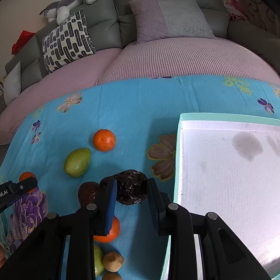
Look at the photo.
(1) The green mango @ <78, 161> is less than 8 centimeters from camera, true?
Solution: No.
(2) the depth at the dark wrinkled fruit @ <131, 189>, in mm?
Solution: ~112 millimeters.
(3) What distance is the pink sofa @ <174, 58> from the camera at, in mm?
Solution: ~340 millimeters.
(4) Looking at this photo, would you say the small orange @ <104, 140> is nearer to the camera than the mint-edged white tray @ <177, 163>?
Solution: No.
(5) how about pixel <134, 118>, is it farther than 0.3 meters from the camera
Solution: No.
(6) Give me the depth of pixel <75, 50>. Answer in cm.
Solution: ~57.9 centimeters.
